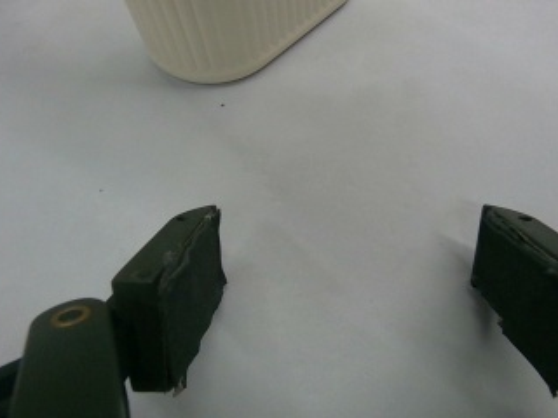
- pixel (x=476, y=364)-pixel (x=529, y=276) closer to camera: pixel (x=529, y=276)
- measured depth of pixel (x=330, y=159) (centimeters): 12.2
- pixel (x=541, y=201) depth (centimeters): 10.8
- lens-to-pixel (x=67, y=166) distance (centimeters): 13.1
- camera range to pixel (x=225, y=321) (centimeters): 10.1
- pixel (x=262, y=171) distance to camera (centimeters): 12.2
